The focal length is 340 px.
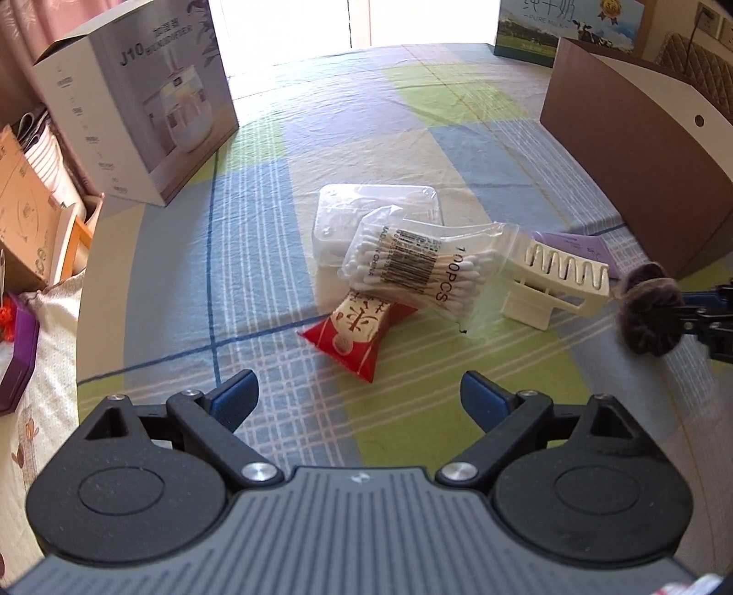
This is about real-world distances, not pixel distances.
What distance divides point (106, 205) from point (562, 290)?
421 mm

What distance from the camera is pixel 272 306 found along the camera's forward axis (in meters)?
0.22

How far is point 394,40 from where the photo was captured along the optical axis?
1.33 meters

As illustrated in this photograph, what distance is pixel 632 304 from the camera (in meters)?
0.18

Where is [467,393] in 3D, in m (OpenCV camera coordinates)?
(0.044, 0.042, 0.131)

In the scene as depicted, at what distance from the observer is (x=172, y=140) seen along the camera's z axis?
0.828 ft

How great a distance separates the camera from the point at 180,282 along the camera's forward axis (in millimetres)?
233

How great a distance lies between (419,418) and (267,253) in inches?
6.09

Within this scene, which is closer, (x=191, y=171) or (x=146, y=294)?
(x=146, y=294)

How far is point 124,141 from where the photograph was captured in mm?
210

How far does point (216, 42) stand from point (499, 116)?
321mm

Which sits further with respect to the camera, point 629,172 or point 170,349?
point 629,172

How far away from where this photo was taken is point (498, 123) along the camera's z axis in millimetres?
331

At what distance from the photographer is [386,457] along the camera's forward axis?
0.17 m

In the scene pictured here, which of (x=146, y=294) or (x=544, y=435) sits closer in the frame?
(x=544, y=435)

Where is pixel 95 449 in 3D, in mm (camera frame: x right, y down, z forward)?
(-60, 36, 54)

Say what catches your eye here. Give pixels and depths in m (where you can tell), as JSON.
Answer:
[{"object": "cream slotted rack", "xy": [558, 279], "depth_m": 0.177}, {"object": "milk carton", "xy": [562, 27]}, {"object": "humidifier carton", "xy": [137, 106], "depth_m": 0.198}, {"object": "clear plastic case", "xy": [341, 213]}, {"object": "red snack packet", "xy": [356, 334], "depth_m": 0.185}]

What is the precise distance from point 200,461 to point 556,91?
16.73 inches
